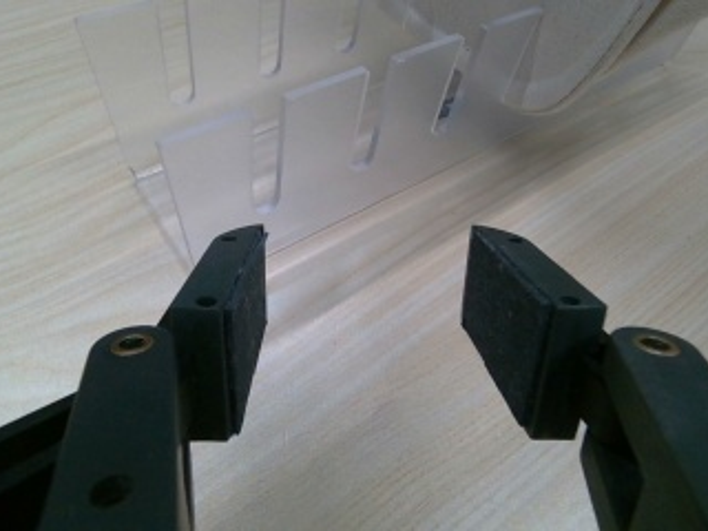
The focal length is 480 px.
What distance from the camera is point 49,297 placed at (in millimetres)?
162

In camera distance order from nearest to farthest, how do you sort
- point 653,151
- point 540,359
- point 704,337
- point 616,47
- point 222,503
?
point 540,359, point 222,503, point 616,47, point 704,337, point 653,151

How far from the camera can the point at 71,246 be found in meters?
0.174

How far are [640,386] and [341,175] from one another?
12.3 centimetres

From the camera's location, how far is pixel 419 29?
231mm

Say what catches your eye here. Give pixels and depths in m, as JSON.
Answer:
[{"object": "rack", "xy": [310, 144], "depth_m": 0.148}]

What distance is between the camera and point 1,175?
19.0 centimetres

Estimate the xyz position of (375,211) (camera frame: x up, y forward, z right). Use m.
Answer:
(0.022, 0.199, 0.009)

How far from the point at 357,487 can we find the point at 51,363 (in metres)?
0.103

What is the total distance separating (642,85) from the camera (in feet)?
0.897

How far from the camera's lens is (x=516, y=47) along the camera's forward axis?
0.178 m

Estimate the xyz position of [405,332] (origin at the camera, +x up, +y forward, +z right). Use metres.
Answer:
(-0.024, 0.170, 0.018)

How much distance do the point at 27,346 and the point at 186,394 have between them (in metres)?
0.109

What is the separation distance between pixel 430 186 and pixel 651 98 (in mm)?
152

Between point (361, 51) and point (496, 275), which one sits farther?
point (361, 51)

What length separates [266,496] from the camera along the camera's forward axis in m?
0.135

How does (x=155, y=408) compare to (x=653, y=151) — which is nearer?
(x=155, y=408)

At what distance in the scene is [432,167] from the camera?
0.207m
